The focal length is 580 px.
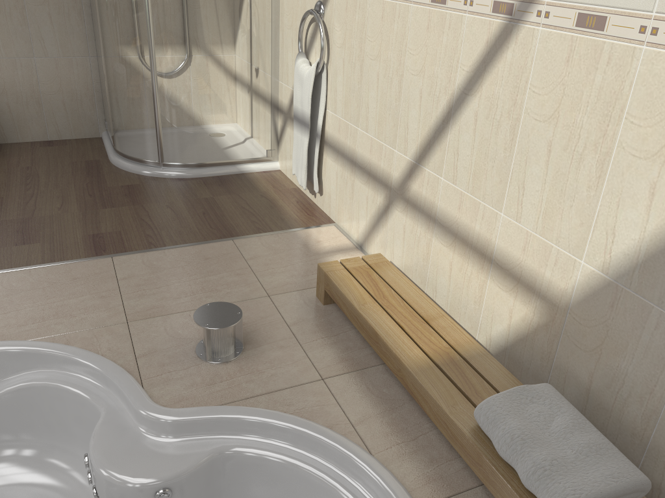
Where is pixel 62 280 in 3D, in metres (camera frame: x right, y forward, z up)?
(-1.01, 2.15, -0.12)

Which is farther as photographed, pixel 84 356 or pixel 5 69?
pixel 5 69

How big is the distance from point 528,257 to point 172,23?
2150 millimetres

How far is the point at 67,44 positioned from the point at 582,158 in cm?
316

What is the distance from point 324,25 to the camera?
2540 millimetres

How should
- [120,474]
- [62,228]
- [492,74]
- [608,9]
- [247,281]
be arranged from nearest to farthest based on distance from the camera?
[608,9], [120,474], [492,74], [247,281], [62,228]

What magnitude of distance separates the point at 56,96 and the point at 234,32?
1.33 meters

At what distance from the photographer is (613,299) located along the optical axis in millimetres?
1340

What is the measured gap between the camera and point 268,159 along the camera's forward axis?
334cm

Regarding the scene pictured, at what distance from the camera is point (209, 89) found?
3.03 m

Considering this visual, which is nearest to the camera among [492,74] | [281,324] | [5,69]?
[492,74]

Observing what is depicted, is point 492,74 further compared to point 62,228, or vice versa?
point 62,228

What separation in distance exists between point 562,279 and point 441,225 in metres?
0.54

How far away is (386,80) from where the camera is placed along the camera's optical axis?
212cm

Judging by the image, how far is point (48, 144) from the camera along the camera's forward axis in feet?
11.6

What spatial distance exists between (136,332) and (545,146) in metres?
1.37

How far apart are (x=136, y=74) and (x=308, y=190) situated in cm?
107

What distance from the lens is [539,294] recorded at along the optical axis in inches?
61.4

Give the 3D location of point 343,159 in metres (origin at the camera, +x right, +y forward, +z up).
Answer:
(0.05, 2.56, 0.40)

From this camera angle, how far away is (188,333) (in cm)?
190

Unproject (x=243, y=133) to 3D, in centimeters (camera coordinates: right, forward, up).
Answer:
(-50, 321, 65)

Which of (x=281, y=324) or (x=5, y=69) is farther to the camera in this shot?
(x=5, y=69)

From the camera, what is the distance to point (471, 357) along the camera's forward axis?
164 centimetres
